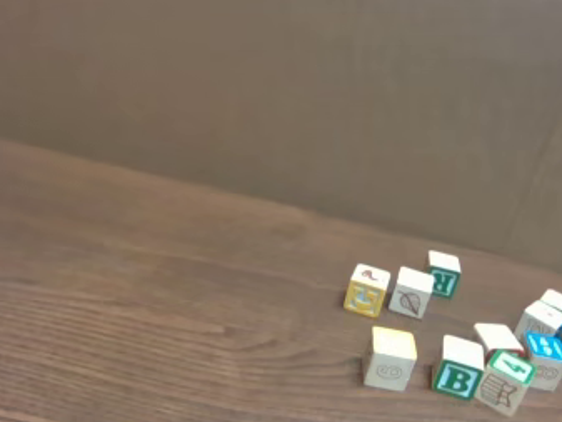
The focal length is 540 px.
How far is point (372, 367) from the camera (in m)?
0.374
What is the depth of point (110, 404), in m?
0.319
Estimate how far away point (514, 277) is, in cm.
58.5
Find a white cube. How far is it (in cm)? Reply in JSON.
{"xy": [389, 362], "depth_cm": 37.0}
